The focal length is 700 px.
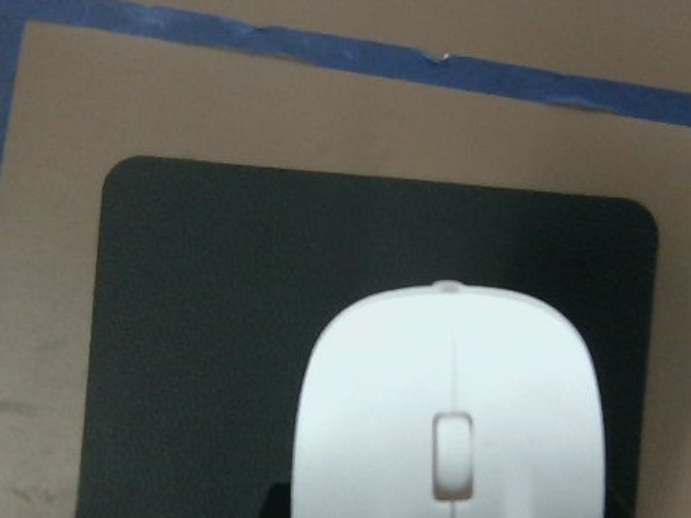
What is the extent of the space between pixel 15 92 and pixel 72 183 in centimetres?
3.2

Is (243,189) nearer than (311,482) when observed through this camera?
No

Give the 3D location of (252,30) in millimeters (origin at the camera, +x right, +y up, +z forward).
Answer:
(-27, 68, 209)

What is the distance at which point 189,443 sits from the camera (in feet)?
0.683

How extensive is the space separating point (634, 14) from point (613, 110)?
0.029 meters

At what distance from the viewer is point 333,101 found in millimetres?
208

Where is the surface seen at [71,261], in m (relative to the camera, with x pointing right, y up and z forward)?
(-0.081, -0.001, 0.212)

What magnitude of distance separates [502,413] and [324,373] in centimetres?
3.5

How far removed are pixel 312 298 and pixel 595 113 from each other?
0.101 metres

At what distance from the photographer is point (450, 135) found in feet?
0.676

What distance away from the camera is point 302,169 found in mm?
208

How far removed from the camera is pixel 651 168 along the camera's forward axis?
20.3 centimetres

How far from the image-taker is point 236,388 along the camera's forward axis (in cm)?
20.7

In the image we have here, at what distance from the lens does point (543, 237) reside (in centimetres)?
20.3

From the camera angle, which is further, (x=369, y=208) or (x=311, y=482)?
(x=369, y=208)

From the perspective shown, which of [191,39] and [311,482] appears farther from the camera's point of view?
[191,39]

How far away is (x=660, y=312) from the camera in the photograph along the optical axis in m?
0.202

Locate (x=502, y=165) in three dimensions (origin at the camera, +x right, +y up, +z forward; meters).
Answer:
(0.047, 0.028, 0.205)

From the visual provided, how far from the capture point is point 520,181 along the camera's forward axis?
205 millimetres

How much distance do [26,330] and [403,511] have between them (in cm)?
13.5

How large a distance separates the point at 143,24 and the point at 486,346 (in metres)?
0.146
